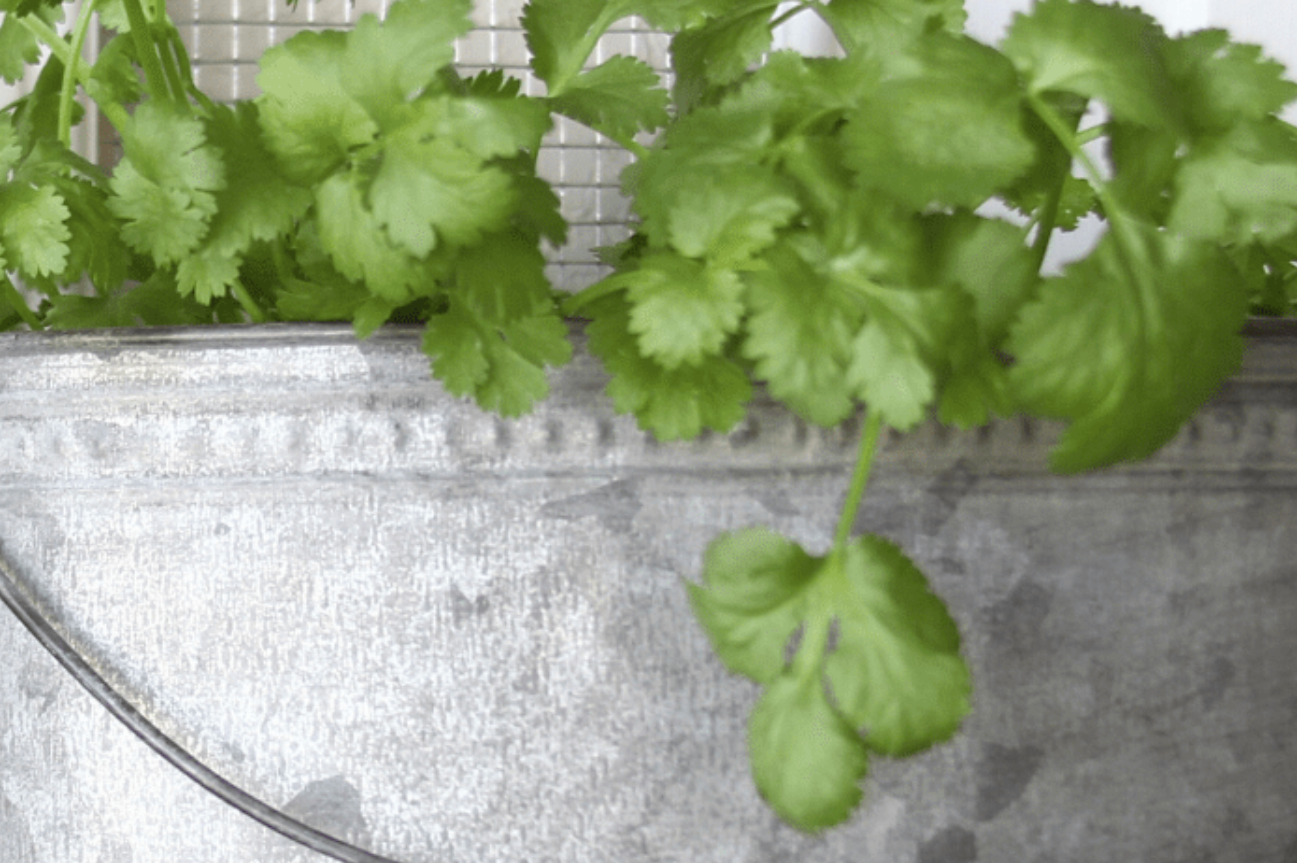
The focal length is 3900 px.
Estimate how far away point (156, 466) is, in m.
0.562
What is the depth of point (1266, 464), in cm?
56.9
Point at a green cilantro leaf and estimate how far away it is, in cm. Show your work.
Location: (832, 664)
Endpoints: (761, 529), (856, 804)
Size in pixels = sqrt((856 - 761)**2 + (804 - 529)**2) = 291 px
True size ~ 3.9 cm
Distance = focal length * true size / size in pixels = 3900 * 3.9 / 291 = 52.3 cm
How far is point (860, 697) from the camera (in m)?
0.515
